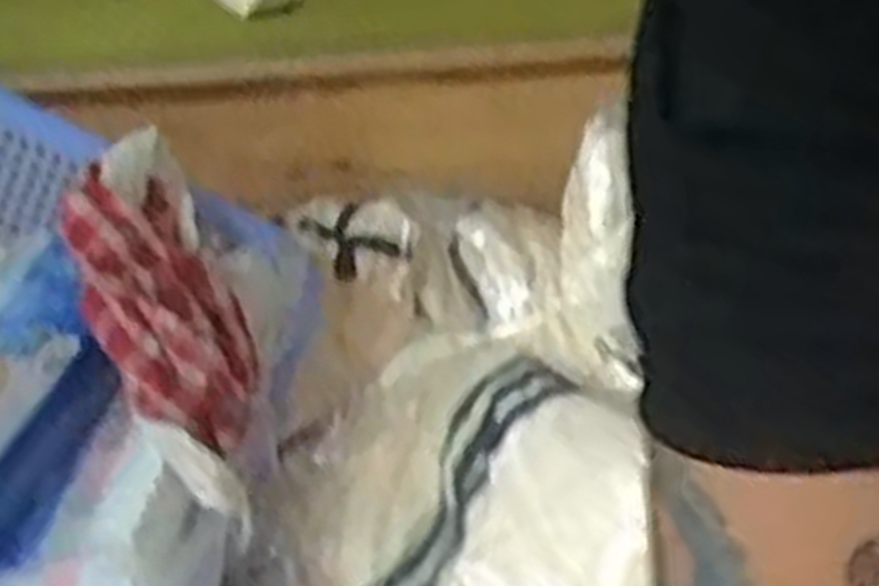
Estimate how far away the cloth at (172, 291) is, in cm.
66.3
